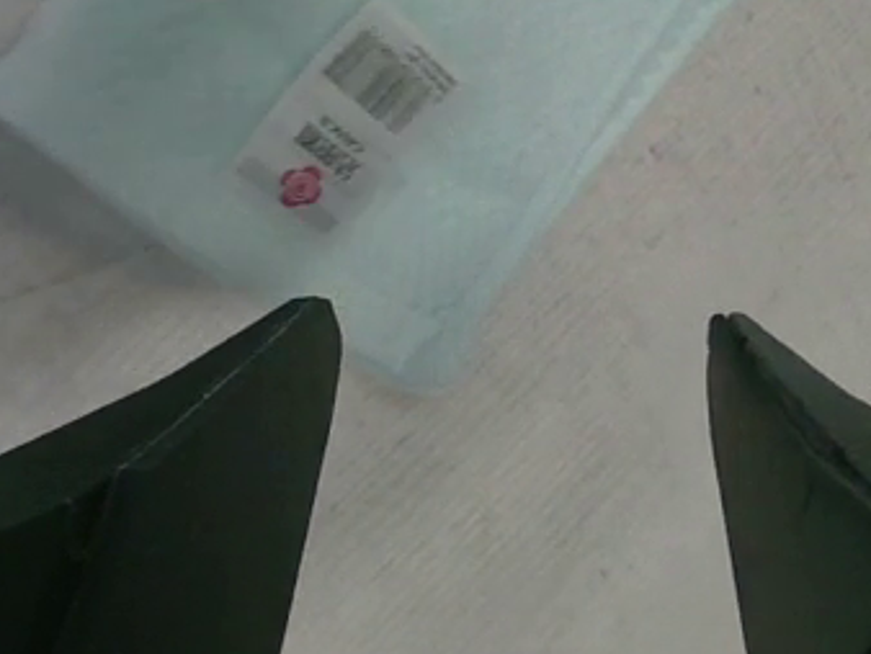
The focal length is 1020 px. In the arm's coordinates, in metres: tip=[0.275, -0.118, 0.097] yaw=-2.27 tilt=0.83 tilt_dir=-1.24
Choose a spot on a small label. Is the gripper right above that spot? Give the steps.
Small label: pixel (325, 150)
Going straight down, the gripper lands at: (349, 229)
Gap right in the image ≈ -0.006 m
Gap up in the image ≈ 0.018 m
Image right, in the arm's axes = (cos(yaw), sin(yaw)) = (cos(-2.27), sin(-2.27)) = (-0.644, -0.765)
Image up, in the arm's axes = (-sin(yaw), cos(yaw)) = (0.765, -0.644)
Move = gap right · image right + gap up · image up = -0.006 · (-0.644, -0.765) + 0.018 · (0.765, -0.644) = (0.018, -0.007) m
New position = tip + move = (0.275, -0.118) + (0.018, -0.007) = (0.293, -0.125) m
Length of the move = √(0.018² + (-0.007)²) = 0.019 m
Lined up (within 0.02 m)? 0.019 < 0.02, so yes
